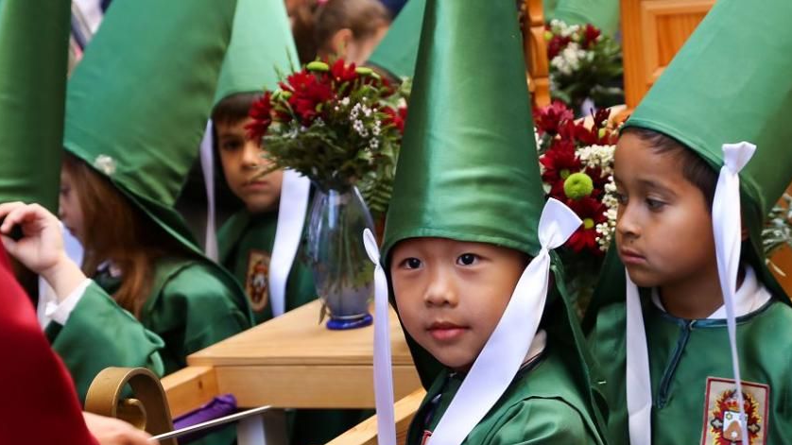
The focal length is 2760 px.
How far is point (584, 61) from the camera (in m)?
3.99
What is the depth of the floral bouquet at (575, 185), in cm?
305.5
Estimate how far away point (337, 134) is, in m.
3.33
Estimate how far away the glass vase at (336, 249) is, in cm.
341.1
